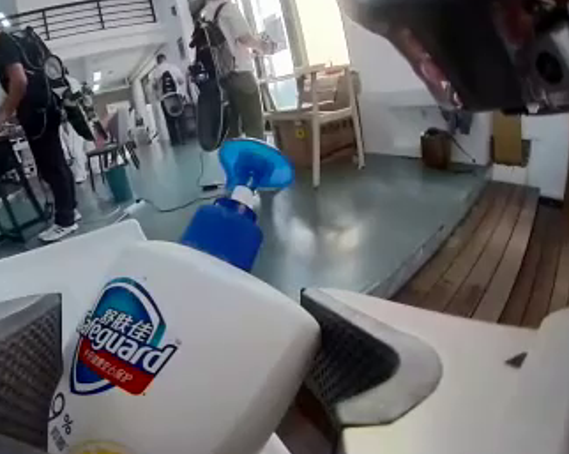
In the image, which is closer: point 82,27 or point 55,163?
point 55,163

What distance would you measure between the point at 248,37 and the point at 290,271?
1550mm

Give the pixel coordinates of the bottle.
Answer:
(163,370)

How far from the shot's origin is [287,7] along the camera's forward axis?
2.860 m

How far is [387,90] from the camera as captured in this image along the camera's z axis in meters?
2.149

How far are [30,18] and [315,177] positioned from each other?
6.680m

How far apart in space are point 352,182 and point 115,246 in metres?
1.772

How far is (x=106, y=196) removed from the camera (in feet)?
6.914

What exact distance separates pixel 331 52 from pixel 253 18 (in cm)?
156.7

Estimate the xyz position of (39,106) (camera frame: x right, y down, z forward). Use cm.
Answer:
(-148.9, -71.6, 106.6)

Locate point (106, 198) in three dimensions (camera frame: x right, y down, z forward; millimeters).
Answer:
(-1607, -209, 2079)

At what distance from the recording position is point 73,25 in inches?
135.40

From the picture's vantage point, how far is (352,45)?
2.182 meters

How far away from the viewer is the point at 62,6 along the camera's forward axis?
306.8cm

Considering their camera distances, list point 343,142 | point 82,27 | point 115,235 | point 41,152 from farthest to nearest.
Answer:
point 82,27
point 343,142
point 41,152
point 115,235

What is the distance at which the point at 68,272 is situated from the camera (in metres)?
0.295

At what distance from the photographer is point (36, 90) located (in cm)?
100.5

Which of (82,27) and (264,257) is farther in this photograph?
(82,27)
